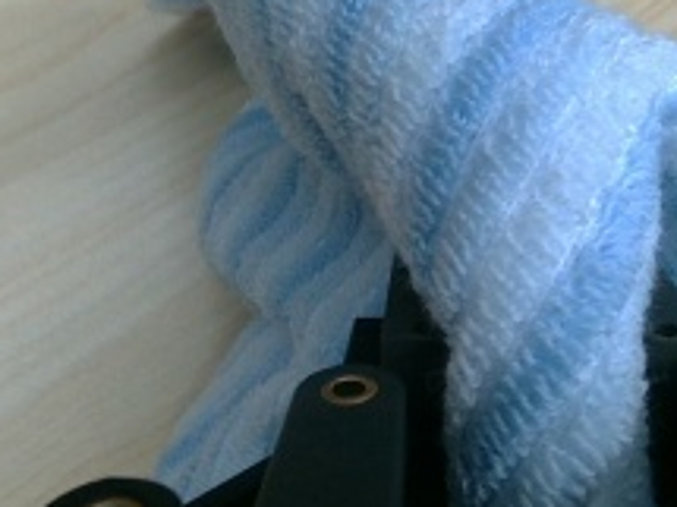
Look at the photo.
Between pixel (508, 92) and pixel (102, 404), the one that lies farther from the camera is pixel (102, 404).
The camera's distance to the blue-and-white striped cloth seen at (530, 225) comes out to 7.5 cm.
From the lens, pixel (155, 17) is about 22.4 cm away.
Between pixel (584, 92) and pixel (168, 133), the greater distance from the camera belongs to pixel (168, 133).
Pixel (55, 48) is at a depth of 21.5 cm.
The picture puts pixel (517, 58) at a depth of 8.1 cm.
